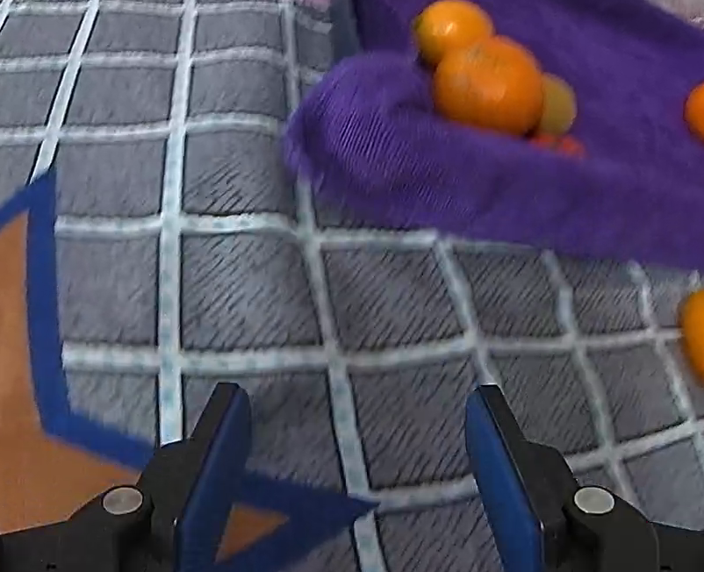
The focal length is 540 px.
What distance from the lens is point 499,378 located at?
14.5cm

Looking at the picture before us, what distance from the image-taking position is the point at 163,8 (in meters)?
0.19

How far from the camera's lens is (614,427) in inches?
5.89

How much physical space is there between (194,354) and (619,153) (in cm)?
20.7

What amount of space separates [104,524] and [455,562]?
8.1 cm

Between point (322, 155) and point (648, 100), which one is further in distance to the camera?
point (648, 100)

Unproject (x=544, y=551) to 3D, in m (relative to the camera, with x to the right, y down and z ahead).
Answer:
(0.028, 0.039, 0.069)

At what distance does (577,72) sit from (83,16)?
24.6 cm

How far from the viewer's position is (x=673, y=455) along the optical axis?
148mm

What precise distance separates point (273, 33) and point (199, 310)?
125 millimetres

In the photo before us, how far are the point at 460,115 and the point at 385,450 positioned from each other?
0.379 feet

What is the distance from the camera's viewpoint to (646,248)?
184mm

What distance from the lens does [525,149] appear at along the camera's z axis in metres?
0.15

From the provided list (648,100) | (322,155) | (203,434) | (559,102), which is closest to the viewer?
(203,434)

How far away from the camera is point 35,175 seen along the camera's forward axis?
5.40 inches

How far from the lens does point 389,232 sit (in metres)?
0.16

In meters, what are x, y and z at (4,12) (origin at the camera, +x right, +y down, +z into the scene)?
(-0.146, -0.112, 0.170)

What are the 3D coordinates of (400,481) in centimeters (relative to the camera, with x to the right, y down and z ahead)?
(1.1, 4.7, 12.3)

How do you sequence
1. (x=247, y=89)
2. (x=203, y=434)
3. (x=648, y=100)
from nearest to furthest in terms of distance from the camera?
(x=203, y=434) → (x=247, y=89) → (x=648, y=100)

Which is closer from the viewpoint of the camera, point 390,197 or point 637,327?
point 390,197

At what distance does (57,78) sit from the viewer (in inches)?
6.29

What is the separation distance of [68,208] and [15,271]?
0.03 meters
